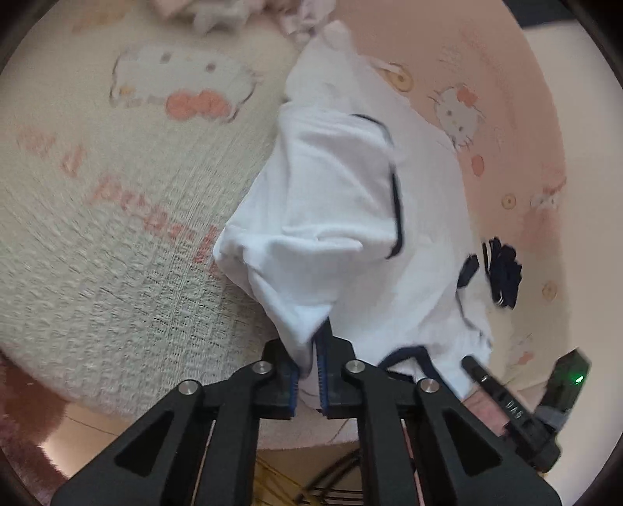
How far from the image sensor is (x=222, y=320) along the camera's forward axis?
118 mm

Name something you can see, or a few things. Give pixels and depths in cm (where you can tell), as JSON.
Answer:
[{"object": "navy-trimmed sleeve", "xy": [393, 217]}, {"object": "white shirt", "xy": [350, 202], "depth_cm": 13.0}, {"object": "small navy garment", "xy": [502, 272], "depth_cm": 43.0}]

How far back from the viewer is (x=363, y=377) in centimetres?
7.2

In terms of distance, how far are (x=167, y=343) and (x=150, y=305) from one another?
0.021 metres

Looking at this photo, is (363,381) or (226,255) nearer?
(363,381)

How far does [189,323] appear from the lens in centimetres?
10.8

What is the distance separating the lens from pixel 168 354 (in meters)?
0.098

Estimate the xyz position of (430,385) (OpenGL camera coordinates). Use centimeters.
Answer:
(4.1, -4.2, -6.5)

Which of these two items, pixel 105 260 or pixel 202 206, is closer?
pixel 105 260

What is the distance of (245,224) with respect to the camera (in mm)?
113

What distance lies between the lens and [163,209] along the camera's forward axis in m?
0.111

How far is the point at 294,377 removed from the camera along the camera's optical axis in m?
0.080

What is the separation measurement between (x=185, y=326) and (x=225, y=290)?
29 mm

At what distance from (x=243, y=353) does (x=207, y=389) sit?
0.167ft

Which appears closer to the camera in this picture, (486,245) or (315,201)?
(315,201)

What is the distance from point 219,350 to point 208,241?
0.194ft

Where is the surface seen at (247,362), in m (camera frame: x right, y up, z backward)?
(-0.034, -0.056, -0.120)

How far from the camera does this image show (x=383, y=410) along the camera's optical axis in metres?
0.057
